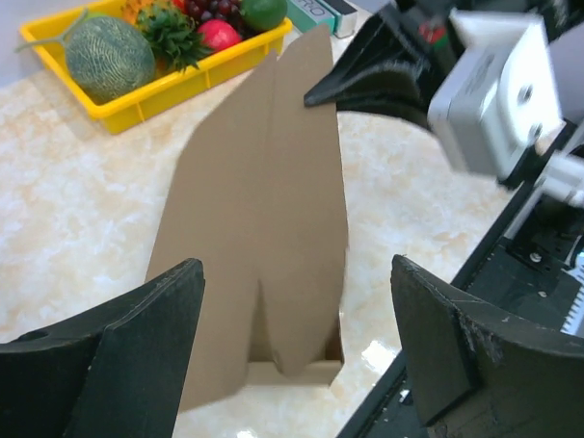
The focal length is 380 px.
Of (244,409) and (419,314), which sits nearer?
(419,314)

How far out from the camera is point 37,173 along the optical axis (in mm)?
515

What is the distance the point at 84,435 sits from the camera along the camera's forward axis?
0.233 ft

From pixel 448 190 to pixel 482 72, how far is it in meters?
0.449

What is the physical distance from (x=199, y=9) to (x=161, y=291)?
642 millimetres

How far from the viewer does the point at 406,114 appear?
0.233 m

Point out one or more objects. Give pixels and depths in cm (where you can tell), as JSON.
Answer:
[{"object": "box", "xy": [259, 238]}, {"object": "tray", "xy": [164, 87], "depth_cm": 54.8}]

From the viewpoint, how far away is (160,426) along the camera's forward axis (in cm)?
10.3

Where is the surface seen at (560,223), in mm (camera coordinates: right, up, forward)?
(369, -7, 511)

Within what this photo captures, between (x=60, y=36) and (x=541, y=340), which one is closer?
(x=541, y=340)

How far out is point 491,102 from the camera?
0.137 metres

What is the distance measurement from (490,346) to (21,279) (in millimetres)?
510

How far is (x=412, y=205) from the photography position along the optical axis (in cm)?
54.4

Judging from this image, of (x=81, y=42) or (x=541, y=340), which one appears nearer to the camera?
(x=541, y=340)

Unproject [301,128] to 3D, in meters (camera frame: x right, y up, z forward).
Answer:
(0.007, 0.067, 0.281)

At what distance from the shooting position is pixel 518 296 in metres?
0.475

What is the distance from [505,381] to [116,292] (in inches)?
17.69

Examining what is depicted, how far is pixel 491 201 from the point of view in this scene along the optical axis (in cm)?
56.1
